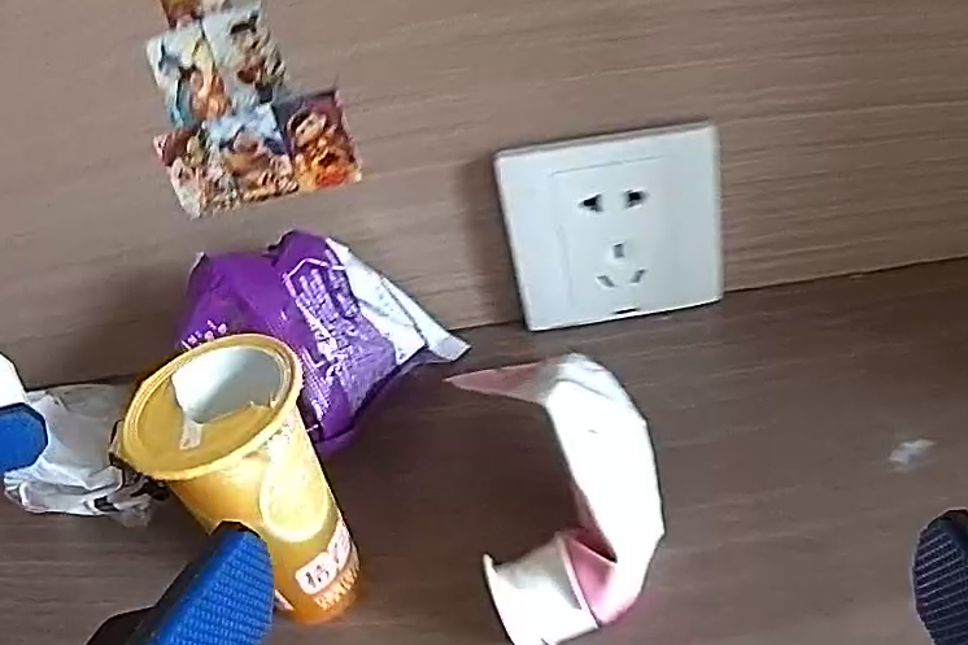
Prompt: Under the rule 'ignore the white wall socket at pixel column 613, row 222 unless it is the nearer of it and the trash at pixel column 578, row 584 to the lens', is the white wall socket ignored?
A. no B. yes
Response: B

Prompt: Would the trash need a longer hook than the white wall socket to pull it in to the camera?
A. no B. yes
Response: A

